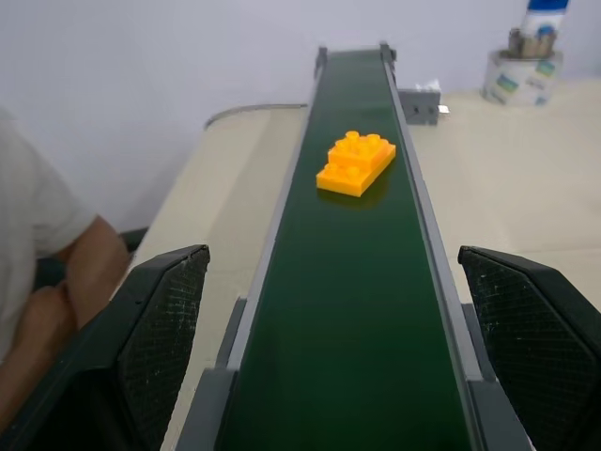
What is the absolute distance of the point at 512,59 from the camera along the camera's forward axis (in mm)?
502

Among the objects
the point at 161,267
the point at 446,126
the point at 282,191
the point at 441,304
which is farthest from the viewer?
the point at 446,126

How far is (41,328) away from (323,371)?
580mm

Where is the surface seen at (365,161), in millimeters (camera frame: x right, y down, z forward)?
(38, -39, 218)

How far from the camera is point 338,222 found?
198 mm

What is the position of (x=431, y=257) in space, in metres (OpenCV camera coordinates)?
(0.060, 0.014, 0.172)

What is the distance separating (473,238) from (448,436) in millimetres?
231

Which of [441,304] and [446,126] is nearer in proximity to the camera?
[441,304]

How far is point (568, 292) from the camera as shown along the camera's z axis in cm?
7.0

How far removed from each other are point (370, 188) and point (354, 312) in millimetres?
96

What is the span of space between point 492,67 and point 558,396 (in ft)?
1.87

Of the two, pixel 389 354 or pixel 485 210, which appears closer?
pixel 389 354

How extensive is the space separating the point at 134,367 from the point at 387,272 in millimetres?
124

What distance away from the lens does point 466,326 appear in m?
0.14

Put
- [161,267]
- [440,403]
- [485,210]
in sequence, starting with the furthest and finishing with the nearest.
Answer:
[485,210] → [440,403] → [161,267]

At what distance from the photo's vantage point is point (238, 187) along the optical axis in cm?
42.2

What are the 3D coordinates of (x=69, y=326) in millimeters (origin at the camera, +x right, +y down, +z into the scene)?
(-353, 151, 559)

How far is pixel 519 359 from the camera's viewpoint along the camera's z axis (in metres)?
0.08

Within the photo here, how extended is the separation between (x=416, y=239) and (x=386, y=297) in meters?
0.04

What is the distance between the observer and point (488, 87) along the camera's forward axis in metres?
0.54

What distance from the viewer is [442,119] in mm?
505

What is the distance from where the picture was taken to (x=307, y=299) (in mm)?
153

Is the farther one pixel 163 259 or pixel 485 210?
pixel 485 210
